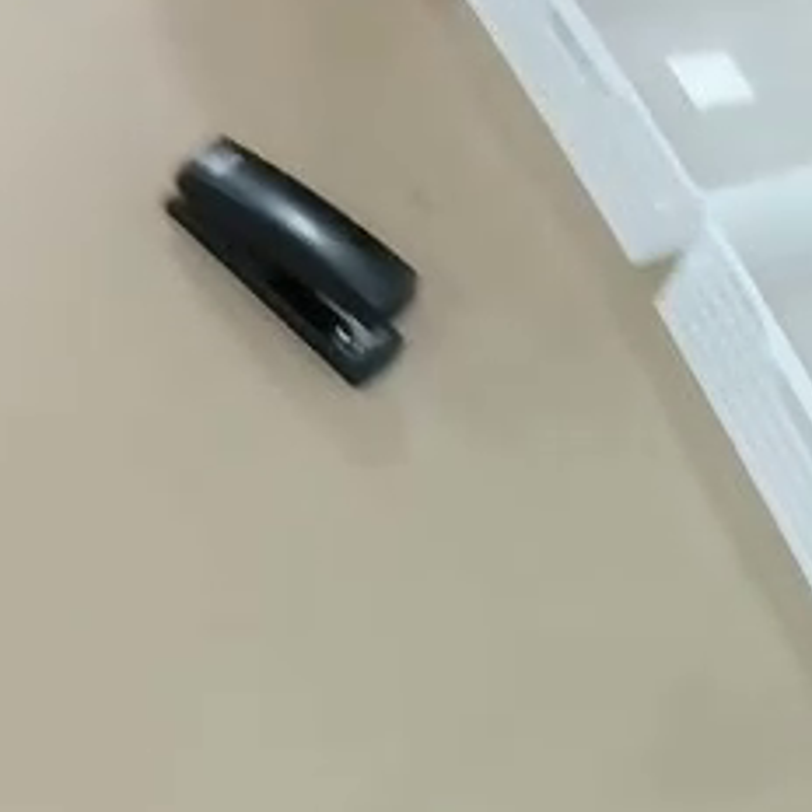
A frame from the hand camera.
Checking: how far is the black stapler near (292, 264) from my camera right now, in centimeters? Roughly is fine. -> 50 centimeters
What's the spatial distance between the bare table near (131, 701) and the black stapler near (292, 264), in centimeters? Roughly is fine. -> 19 centimeters
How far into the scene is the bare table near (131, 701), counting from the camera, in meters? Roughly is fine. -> 0.47 meters
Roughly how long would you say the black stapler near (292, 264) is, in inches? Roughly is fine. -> 5 inches
